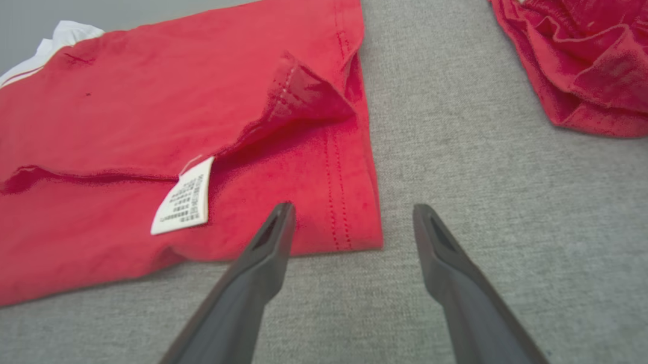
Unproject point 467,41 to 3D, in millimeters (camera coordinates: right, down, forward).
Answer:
(83, -82, 168)

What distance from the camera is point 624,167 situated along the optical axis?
110 millimetres

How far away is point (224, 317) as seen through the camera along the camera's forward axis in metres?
0.066

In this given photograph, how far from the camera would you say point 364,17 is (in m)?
0.206

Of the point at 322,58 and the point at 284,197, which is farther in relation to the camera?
the point at 322,58

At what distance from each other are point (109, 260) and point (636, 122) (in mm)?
233

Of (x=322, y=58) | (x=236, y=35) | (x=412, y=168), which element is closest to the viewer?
(x=412, y=168)

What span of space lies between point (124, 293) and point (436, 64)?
7.67 inches

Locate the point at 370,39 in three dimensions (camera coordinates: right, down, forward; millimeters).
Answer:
(30, -92, 189)

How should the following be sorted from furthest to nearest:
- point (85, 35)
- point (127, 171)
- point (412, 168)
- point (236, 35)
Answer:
point (85, 35) → point (236, 35) → point (127, 171) → point (412, 168)

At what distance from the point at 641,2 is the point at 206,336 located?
0.189 metres

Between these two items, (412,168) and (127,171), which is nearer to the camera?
(412,168)

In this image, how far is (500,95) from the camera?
141 mm

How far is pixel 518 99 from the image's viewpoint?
138 mm

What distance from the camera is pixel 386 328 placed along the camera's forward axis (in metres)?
0.104

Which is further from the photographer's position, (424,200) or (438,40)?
(438,40)

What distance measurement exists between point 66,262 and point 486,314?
0.573ft

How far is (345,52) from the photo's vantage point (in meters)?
0.174

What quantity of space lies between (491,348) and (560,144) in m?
0.105

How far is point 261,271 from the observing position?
79 millimetres

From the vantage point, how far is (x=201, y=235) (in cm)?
12.5

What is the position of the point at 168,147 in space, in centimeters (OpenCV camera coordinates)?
(-8.3, -1.9, 16.4)

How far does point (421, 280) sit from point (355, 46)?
130 millimetres
